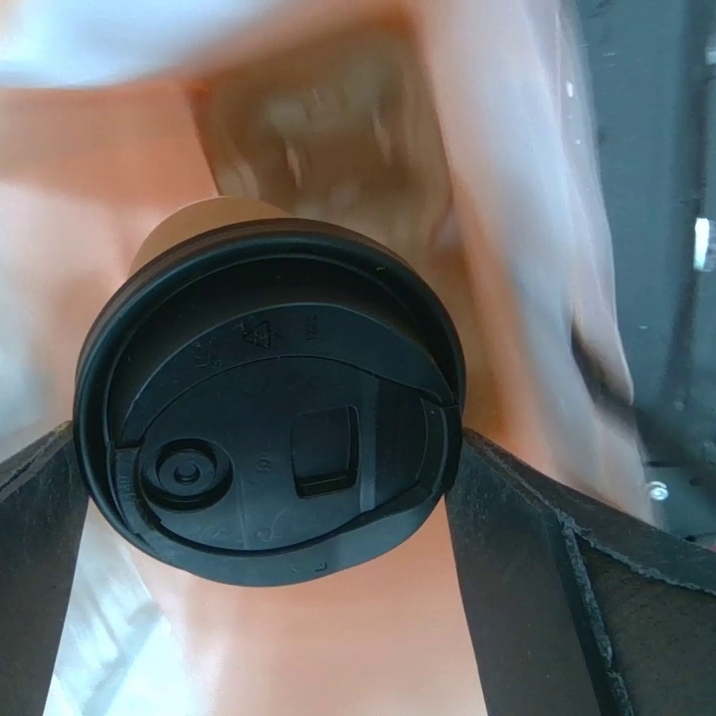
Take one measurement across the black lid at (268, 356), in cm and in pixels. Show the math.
Real size ≈ 7.9 cm
Endpoints: (268, 220), (268, 584)
Size in the image = 584 − 220 = 364 px
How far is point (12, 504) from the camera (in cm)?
10.2
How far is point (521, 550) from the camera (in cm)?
10.4
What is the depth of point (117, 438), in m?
0.12
